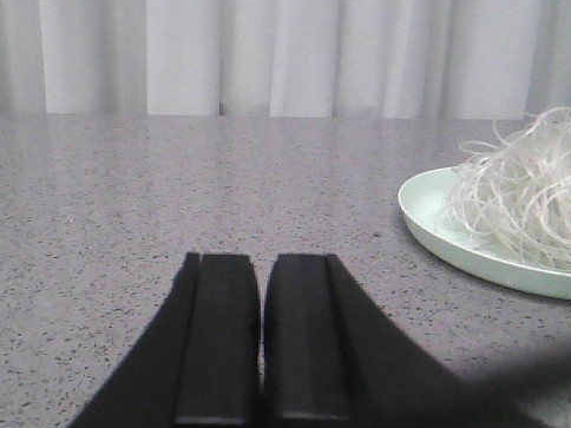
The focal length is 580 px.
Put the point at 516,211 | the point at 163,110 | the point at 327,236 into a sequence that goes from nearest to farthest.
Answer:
the point at 516,211 < the point at 327,236 < the point at 163,110

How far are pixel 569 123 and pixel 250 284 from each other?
0.331m

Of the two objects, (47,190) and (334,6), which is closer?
(47,190)

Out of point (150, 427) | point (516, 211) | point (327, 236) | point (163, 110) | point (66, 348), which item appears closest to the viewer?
point (150, 427)

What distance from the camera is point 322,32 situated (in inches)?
26.85

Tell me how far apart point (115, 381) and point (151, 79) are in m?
0.664

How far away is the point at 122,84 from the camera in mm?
720

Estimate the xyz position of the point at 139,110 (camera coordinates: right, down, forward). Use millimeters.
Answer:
(-186, -132, 724)

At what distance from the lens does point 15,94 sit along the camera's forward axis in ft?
2.364

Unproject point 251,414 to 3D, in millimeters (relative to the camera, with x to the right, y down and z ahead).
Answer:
(-4, 24, 73)

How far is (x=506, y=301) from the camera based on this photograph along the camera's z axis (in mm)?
325

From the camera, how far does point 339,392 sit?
77 millimetres

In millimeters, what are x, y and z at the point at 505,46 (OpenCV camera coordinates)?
(270, -206, 708)

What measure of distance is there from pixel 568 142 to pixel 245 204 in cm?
22.2

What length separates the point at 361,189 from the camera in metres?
0.483

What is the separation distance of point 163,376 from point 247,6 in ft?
2.201

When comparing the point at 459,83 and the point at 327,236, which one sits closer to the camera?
the point at 327,236

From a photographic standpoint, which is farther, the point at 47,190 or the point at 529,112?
the point at 529,112

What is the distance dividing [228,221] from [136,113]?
0.368 m

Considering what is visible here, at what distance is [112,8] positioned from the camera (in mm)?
681

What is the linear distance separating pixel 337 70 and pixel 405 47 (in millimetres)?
86

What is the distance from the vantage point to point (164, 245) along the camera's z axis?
1.225ft

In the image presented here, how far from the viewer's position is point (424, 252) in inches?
14.78
